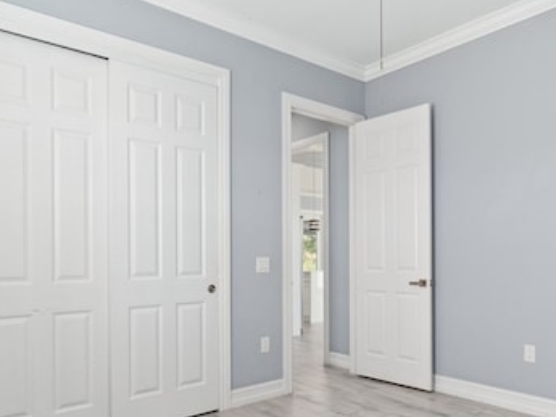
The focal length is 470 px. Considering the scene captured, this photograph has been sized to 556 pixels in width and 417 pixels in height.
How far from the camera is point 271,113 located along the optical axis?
3910mm

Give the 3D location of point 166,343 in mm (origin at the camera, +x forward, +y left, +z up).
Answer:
(3241, 748, -937)

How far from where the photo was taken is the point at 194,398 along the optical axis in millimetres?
3299

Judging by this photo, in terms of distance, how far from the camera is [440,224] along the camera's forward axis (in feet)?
12.6

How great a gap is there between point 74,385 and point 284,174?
83.4 inches

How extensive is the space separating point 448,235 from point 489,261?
0.42 m

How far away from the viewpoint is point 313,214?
865 centimetres

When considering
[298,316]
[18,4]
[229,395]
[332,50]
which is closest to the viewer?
[18,4]

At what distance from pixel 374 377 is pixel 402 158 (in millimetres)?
2006

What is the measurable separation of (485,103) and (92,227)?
2.97 m

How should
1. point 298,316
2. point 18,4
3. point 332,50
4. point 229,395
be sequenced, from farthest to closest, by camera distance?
1. point 298,316
2. point 332,50
3. point 229,395
4. point 18,4

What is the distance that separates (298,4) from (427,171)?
5.35 feet

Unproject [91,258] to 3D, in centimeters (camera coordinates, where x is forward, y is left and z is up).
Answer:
(301, 114, -32)

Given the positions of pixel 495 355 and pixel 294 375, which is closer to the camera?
pixel 495 355

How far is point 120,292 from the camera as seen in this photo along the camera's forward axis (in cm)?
309

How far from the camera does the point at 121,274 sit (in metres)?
3.10

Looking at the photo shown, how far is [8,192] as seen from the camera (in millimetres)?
2790

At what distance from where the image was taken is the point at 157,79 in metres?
3.37

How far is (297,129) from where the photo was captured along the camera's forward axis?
5.65 meters

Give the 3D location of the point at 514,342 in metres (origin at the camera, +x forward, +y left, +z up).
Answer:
(3.22, -1.76, -0.99)

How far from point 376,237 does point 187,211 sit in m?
1.75

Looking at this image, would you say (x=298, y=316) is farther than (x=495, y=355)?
Yes

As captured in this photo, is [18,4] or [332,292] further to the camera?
[332,292]
